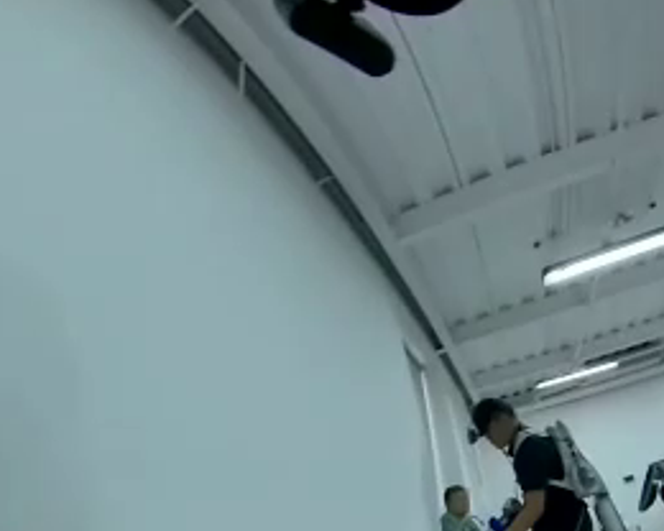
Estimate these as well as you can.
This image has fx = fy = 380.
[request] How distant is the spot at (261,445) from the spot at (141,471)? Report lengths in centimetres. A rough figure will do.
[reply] 33
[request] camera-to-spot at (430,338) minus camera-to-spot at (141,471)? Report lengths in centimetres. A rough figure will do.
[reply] 358
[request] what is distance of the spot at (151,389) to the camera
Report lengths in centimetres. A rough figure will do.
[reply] 53
